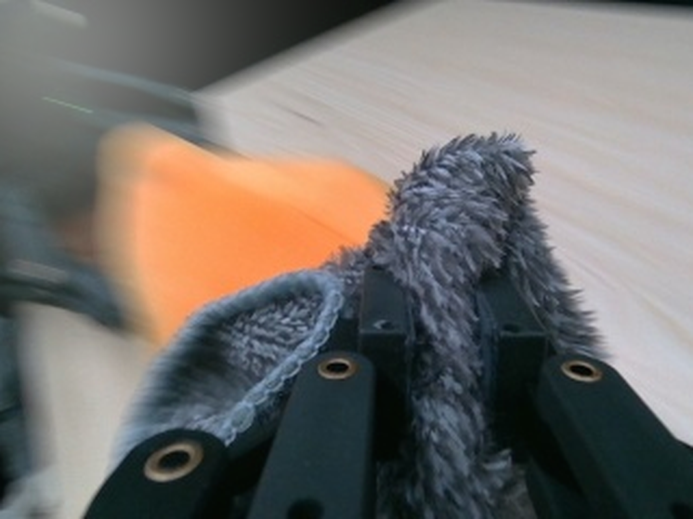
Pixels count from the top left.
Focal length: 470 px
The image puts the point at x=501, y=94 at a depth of three hundred seventy-seven millimetres.
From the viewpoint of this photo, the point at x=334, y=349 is eighty millimetres away.
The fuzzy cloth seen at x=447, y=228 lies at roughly eighty-nine millimetres from the camera.
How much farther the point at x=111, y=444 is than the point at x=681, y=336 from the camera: forty-one millimetres.
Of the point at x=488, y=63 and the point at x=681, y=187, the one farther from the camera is the point at x=488, y=63.
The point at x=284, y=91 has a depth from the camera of four hundred ninety-nine millimetres.
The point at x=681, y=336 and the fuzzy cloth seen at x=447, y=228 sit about one hundred fifty-eight millimetres from each other.
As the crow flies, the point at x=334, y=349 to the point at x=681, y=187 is two hundred fifty-seven millimetres.
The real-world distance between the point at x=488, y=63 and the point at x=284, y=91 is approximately two hundred nine millimetres.
